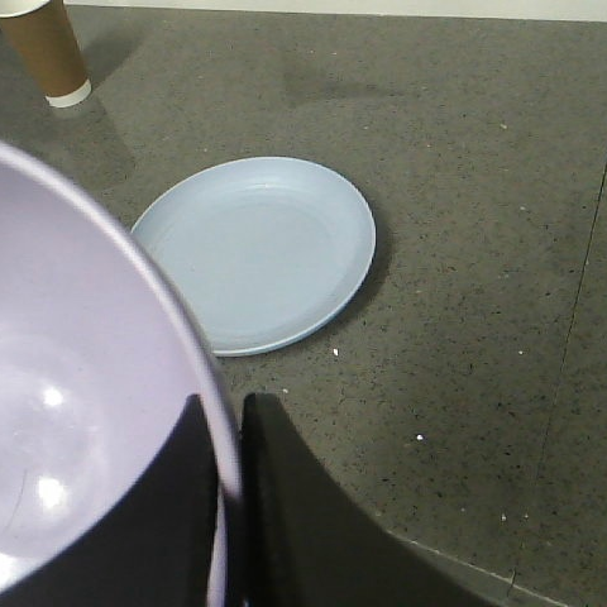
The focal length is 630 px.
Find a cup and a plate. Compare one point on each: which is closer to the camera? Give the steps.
Cup: pixel (37, 28), depth ≈ 72.5 cm
Plate: pixel (264, 240), depth ≈ 56.8 cm
Compare the depths: 56.8 < 72.5
Closer to the camera: plate
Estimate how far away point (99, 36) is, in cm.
92.6
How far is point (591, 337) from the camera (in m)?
0.45
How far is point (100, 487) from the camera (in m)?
0.15
